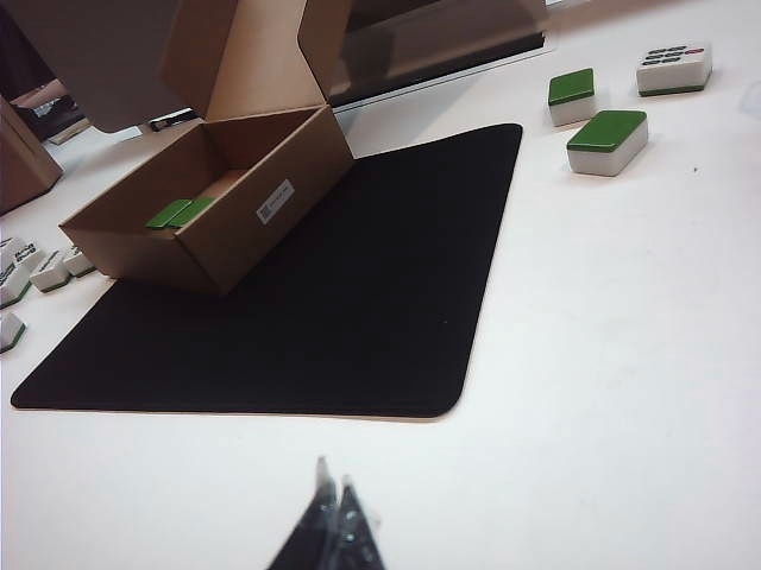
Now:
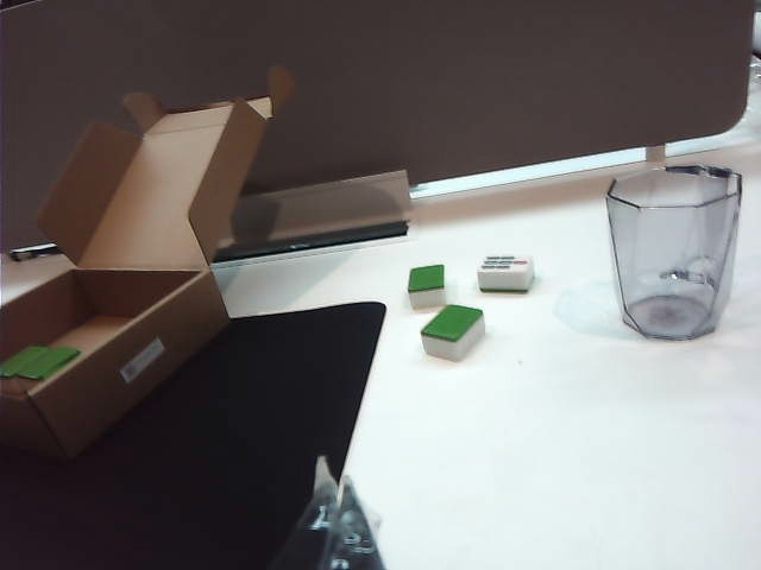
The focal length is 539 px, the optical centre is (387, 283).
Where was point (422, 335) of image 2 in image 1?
[569, 149]
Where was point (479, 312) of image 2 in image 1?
[642, 115]
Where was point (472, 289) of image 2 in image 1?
[629, 95]
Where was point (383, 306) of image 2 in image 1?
[519, 127]
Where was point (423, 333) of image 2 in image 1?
[570, 146]
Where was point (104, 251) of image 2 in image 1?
[226, 101]
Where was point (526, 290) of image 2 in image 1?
[701, 87]
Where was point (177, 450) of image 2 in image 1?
[317, 282]
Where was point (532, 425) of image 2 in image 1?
[713, 237]
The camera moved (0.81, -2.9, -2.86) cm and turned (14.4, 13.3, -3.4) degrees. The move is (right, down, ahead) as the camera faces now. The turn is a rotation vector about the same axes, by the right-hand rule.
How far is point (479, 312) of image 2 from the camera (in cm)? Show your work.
Match in image 1: (642, 115)
Lens distortion: small
With the camera's turn undone = (642, 115) rotated by (-14.4, -13.3, 3.4) degrees = (499, 273)
Disparity in y = 273 - 312 = -39 px
Pixels from centre = 273 - 283 = -10 px
Depth = (focal length * move down - pixels from centre * move ahead) / disparity = (539 * (-2.9) - (-10) * (-2.86)) / (-39) = (-1563.1 - 28.6) / (-39) = -1591.7 / (-39) = 40.8 cm
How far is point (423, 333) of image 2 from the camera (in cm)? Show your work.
Match in image 1: (570, 146)
Lens distortion: small
With the camera's turn undone = (570, 146) rotated by (-14.4, -13.3, 3.4) degrees = (438, 295)
Disparity in y = 295 - 333 = -38 px
Pixels from centre = 295 - 283 = 12 px
Depth = (focal length * move down - pixels from centre * move ahead) / disparity = (539 * (-2.9) - 12 * (-2.86)) / (-38) = (-1563.1 - (-34.32)) / (-38) = -1528.78 / (-38) = 40.2 cm
